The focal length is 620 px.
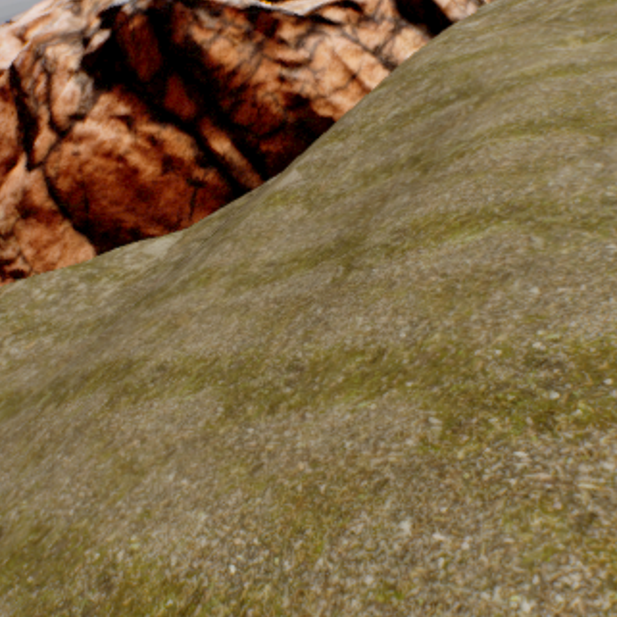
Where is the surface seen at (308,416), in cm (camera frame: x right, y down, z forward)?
(-4, 107, 652)

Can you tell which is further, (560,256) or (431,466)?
(560,256)

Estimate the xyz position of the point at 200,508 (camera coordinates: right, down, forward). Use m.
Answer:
(-1.04, 1.83, 5.92)

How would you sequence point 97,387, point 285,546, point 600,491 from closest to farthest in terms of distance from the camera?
point 600,491
point 285,546
point 97,387

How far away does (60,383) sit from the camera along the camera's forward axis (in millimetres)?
12688

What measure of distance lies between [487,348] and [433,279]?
1.85 meters

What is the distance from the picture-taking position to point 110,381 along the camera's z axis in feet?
34.0

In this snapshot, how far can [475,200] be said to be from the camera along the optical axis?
915 cm

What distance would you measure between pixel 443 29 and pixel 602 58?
36.5 feet

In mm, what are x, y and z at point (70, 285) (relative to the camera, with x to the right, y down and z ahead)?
(-8834, -913, 21926)

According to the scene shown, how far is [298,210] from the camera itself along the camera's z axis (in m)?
14.0

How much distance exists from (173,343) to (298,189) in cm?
605

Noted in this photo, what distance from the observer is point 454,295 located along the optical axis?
7.20 metres

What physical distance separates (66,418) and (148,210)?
1421 centimetres

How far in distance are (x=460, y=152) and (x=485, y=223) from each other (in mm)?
3344

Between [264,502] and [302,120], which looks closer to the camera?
[264,502]

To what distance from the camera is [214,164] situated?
73.3 feet

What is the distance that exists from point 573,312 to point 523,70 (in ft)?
32.4

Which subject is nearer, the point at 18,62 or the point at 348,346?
the point at 348,346

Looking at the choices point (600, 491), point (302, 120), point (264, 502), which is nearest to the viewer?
point (600, 491)

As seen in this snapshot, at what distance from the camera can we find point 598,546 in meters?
3.79

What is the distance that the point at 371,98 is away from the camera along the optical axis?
1821cm

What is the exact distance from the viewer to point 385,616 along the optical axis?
13.1 ft
